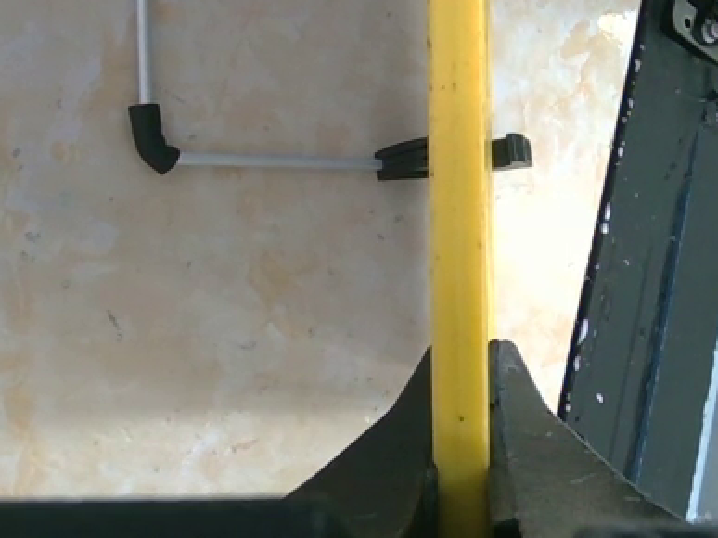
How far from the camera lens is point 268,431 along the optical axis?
1.087ft

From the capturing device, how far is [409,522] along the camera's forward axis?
0.239 feet

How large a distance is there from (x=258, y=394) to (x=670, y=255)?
266 millimetres

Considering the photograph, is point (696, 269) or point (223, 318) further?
point (696, 269)

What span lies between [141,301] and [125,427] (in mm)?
46

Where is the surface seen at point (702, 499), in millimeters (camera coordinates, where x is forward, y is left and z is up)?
(472, -212, -143)

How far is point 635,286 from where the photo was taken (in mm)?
445

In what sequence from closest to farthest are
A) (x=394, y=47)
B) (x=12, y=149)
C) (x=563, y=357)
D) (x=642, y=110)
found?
1. (x=12, y=149)
2. (x=394, y=47)
3. (x=563, y=357)
4. (x=642, y=110)

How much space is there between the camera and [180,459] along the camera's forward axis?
0.31 meters

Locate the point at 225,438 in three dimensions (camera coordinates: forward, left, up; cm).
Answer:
(32.2, 5.1, -6.6)

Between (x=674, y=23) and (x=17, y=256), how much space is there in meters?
0.37

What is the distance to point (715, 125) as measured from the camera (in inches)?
18.86

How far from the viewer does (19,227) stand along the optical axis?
11.19 inches

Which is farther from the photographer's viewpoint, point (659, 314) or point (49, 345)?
point (659, 314)

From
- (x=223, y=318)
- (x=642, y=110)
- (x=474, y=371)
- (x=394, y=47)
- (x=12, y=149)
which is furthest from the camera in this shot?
(x=642, y=110)

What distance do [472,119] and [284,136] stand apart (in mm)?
253

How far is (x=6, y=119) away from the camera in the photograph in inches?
11.11

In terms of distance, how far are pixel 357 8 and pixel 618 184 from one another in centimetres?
18.3

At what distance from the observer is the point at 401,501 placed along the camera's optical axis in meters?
0.08

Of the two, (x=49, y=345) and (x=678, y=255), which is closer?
(x=49, y=345)

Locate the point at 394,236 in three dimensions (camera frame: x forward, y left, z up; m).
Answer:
(0.361, -0.017, 0.015)

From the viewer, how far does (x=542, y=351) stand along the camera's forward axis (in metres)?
0.41

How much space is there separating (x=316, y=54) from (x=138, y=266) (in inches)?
4.49
